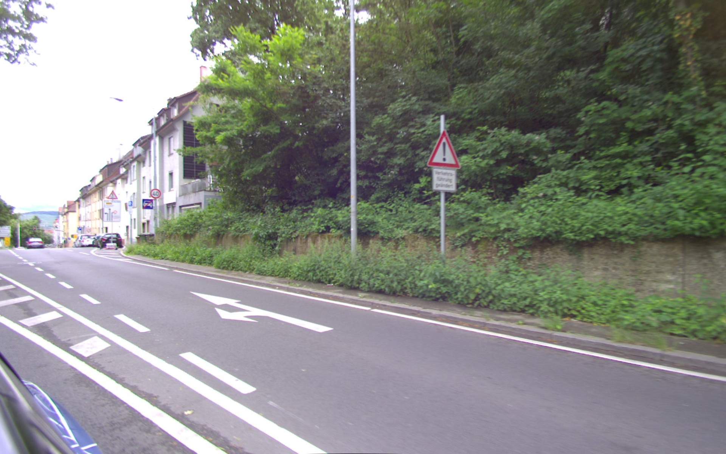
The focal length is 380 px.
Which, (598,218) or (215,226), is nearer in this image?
(598,218)

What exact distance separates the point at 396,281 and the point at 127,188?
50.5 metres

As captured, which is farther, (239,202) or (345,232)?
(239,202)

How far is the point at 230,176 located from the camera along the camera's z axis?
20.3 m

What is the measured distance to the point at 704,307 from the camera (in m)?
4.88

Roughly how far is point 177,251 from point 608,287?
16526 mm

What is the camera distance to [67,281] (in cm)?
1119

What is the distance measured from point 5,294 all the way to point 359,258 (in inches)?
334

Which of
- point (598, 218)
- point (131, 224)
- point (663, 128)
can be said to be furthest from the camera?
point (131, 224)

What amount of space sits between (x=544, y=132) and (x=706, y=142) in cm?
322

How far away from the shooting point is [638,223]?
619 cm

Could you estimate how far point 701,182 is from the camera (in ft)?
18.1

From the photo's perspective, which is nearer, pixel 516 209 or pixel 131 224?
pixel 516 209

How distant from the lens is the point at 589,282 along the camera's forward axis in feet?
19.8

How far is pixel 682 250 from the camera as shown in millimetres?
5568

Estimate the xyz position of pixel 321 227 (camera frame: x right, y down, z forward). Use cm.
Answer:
(-107, 6, 1141)

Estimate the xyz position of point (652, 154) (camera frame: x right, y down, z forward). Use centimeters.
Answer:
(542, -127, 692)

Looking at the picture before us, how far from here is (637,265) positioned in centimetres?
592

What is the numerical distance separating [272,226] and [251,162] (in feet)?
11.1

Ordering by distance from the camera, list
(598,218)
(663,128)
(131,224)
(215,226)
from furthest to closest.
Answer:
(131,224) → (215,226) → (663,128) → (598,218)

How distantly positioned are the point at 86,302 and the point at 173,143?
89.3 ft

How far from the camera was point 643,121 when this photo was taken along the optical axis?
284 inches

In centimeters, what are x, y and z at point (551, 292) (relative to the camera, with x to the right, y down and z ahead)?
(296, 99, 577)
